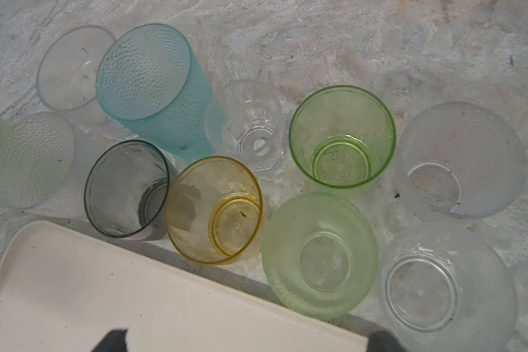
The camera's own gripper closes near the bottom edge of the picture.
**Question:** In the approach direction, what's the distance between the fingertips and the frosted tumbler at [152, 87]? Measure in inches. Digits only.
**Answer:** 7.9

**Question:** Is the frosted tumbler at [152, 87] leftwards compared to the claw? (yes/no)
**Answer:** yes

